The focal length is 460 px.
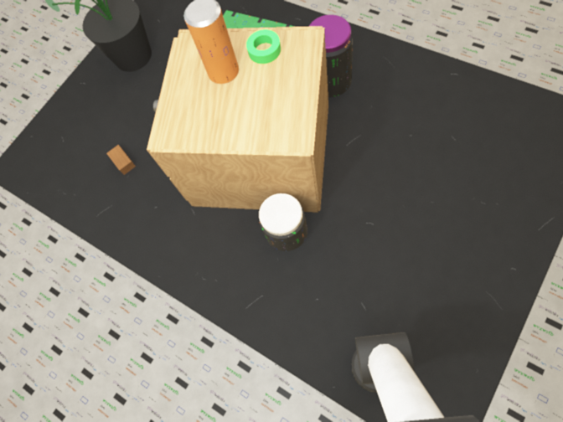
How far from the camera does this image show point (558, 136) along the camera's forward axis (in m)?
0.880

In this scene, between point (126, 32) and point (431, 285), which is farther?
point (126, 32)

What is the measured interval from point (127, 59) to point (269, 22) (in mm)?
336

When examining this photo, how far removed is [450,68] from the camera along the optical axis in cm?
96.8

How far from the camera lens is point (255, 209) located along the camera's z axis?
0.900 meters

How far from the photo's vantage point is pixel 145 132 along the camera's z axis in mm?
1005

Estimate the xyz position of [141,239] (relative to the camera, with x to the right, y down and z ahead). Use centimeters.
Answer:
(-28.1, 5.6, 90.6)

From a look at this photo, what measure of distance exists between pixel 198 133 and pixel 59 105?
21.23 inches

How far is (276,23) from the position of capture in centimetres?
105.4

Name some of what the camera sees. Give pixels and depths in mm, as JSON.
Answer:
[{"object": "jar", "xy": [283, 222], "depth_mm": 776}, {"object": "can", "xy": [212, 40], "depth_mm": 658}, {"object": "block", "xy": [121, 160], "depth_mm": 958}]

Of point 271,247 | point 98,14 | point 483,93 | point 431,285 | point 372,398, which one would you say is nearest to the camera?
point 372,398

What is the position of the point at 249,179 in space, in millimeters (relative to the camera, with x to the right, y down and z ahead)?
(-55, -53, 776)

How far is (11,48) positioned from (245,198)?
7.363 feet

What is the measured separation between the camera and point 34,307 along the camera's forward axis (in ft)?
5.969

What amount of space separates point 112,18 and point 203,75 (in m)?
0.378

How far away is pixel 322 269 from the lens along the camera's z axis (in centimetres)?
83.8

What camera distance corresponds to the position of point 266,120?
0.714 metres

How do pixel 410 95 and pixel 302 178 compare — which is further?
pixel 410 95
